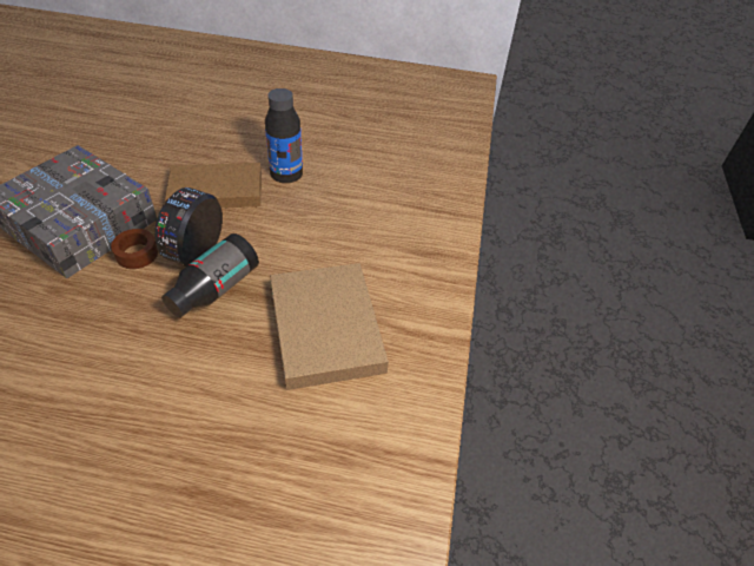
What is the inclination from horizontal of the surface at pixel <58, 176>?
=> 0°
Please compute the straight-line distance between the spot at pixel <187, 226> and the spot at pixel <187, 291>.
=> 0.071 m
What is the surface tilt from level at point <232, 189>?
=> 0°
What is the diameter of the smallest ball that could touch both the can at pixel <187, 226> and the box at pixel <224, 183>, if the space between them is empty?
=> 0.039 m
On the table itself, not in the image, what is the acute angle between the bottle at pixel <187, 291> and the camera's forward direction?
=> 33°
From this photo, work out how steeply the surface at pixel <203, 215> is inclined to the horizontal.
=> 90°
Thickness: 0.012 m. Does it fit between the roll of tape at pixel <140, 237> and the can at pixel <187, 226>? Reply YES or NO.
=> YES
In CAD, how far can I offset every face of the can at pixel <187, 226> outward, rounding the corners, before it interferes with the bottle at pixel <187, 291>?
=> 0.008 m
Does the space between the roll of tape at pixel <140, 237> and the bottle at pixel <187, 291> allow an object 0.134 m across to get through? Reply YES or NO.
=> NO
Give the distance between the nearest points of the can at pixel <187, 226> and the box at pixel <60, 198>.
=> 0.058 m
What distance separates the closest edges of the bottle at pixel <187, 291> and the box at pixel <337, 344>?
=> 0.023 m
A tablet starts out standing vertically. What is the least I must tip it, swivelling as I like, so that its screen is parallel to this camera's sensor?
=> 48°
